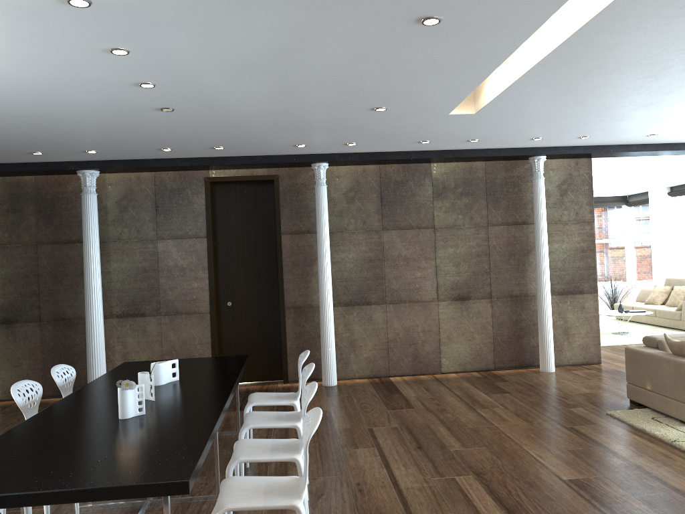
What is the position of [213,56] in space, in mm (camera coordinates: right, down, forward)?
(-852, -1318, 3903)

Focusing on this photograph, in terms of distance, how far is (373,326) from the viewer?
8.06 meters

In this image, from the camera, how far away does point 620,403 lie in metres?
6.16

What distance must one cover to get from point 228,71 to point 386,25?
1.28 metres

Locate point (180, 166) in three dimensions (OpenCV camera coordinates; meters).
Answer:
(-2.03, -1.14, 7.46)

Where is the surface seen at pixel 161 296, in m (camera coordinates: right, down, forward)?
(-2.39, 0.52, 7.83)

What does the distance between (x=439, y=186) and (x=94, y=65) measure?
515 centimetres

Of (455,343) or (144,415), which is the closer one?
(144,415)

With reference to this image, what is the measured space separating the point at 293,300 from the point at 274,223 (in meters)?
1.11

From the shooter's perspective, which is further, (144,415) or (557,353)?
(557,353)

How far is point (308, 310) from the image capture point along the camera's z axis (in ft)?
26.2

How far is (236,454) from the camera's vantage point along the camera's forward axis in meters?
3.66

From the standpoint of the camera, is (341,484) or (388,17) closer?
(388,17)

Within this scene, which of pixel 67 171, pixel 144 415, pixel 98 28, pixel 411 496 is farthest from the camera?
pixel 67 171

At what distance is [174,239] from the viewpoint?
25.8 feet

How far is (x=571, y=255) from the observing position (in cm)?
830

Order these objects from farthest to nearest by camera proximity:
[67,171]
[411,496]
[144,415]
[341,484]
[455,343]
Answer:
[455,343]
[67,171]
[341,484]
[411,496]
[144,415]

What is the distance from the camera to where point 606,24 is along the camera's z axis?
12.0 feet

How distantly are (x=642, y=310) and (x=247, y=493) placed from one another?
33.0 feet

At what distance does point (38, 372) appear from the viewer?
769cm

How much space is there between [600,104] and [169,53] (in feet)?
13.3

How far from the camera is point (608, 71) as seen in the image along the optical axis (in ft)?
15.2

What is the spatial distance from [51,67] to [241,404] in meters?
4.25
